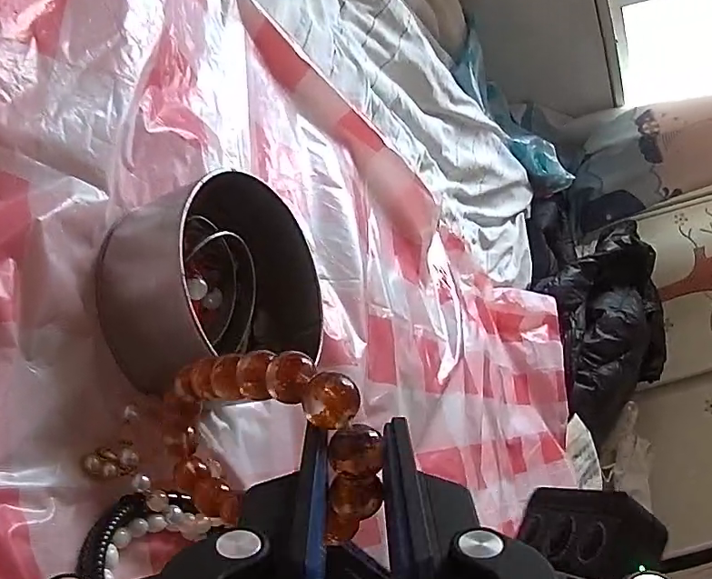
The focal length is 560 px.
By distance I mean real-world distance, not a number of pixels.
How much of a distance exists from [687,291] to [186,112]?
1868 mm

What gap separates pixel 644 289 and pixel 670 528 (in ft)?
2.674

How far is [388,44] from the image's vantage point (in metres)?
0.731

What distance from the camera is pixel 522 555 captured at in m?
0.071

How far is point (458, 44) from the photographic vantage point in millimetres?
1063

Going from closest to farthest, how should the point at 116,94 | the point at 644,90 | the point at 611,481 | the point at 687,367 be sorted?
the point at 116,94, the point at 611,481, the point at 644,90, the point at 687,367

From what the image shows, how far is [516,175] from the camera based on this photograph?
1.155 m

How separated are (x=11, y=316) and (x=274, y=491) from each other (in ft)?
0.392

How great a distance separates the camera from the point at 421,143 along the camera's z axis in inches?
30.93

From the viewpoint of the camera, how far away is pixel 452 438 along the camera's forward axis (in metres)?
0.517

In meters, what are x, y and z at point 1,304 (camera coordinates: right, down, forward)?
(-0.115, 0.005, 0.156)

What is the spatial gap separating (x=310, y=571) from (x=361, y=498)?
4.2 centimetres

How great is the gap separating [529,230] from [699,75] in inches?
30.29

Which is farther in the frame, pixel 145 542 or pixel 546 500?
pixel 546 500

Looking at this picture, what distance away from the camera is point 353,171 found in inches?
18.42

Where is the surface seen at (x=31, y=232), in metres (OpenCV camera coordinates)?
(-0.113, -0.020, 0.171)

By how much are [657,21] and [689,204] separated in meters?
0.782

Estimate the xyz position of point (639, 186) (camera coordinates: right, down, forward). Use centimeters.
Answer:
(81.4, -29.5, 144.3)

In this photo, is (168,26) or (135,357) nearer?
(135,357)

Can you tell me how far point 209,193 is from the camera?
22.9 centimetres

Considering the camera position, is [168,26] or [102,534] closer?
[102,534]

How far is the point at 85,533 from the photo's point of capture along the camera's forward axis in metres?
0.161

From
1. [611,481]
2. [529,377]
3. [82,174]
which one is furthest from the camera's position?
[611,481]
